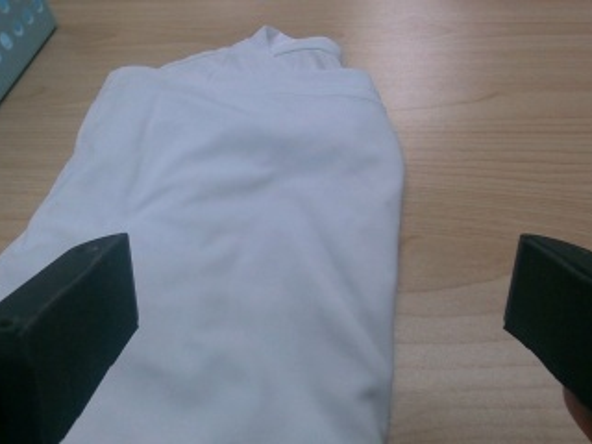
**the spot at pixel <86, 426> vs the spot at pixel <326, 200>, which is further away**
the spot at pixel <326, 200>

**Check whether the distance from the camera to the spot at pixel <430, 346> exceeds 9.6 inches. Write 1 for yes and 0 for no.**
0

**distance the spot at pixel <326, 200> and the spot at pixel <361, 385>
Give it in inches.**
3.1 inches

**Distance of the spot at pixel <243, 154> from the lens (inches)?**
7.5 inches

